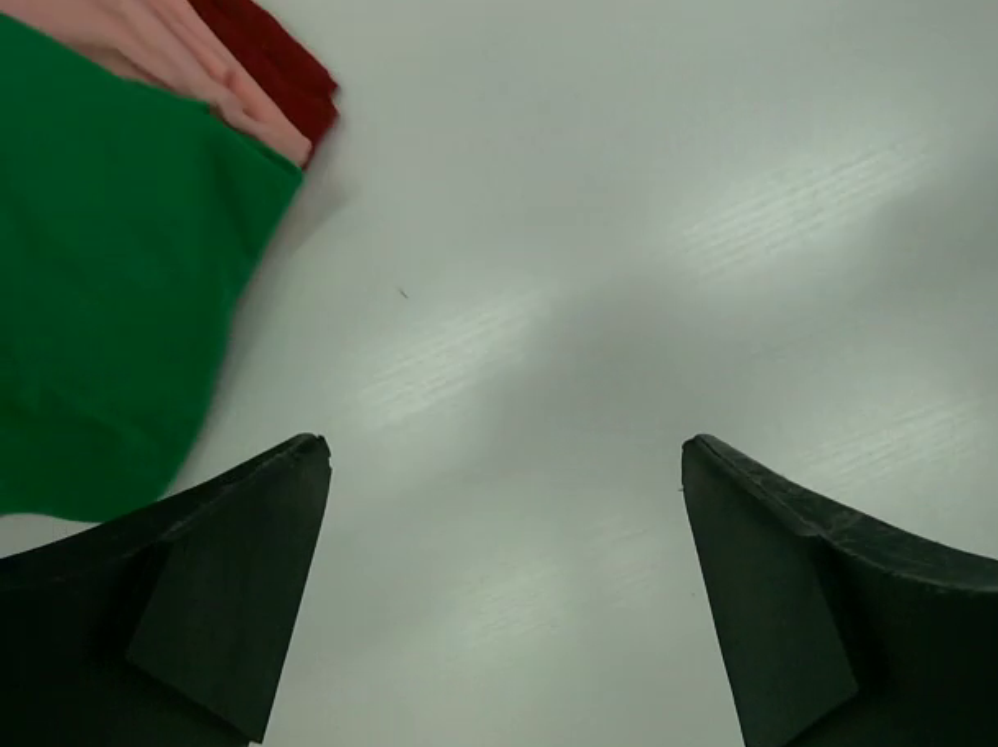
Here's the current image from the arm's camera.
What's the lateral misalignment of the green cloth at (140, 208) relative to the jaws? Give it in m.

The left-right offset of the green cloth at (140, 208) with respect to the end effector is 0.175 meters left.

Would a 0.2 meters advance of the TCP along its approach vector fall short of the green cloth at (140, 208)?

no

